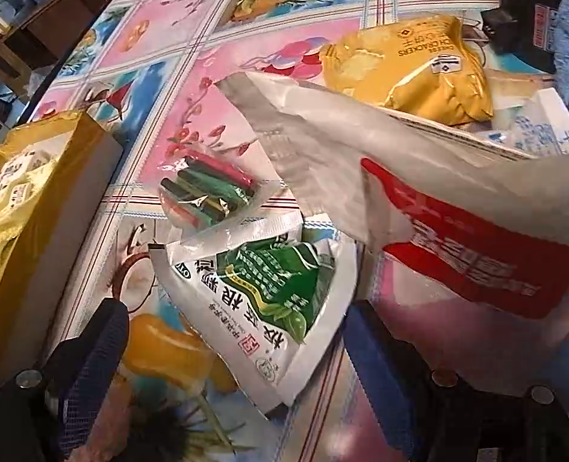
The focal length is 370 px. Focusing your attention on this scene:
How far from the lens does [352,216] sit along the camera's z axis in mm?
116

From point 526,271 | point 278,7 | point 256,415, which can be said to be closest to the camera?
point 526,271

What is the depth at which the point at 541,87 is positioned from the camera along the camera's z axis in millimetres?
136

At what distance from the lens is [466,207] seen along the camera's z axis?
70 millimetres

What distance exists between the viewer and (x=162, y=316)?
0.161 metres

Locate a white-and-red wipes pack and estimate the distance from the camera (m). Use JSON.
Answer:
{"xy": [465, 213], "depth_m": 0.072}

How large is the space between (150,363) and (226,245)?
6.5 centimetres

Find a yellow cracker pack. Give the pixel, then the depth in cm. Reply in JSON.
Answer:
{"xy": [410, 69], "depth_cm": 13.2}

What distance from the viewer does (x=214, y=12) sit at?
28.1 centimetres

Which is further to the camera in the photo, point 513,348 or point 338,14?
point 338,14

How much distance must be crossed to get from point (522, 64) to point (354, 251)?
0.131 meters

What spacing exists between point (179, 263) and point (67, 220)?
100mm

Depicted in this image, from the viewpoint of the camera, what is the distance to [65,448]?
0.060 metres

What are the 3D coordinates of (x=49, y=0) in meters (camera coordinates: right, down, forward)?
(-0.945, -0.955, 1.081)

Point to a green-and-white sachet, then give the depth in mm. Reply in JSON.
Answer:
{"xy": [272, 292], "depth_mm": 131}

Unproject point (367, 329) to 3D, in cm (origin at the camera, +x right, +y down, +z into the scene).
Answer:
(2.4, 2.8, 10.1)

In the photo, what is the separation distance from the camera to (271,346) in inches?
4.93

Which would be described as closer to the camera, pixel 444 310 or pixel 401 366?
pixel 401 366

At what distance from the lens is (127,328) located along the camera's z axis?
4.23 inches

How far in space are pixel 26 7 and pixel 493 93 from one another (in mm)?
1848
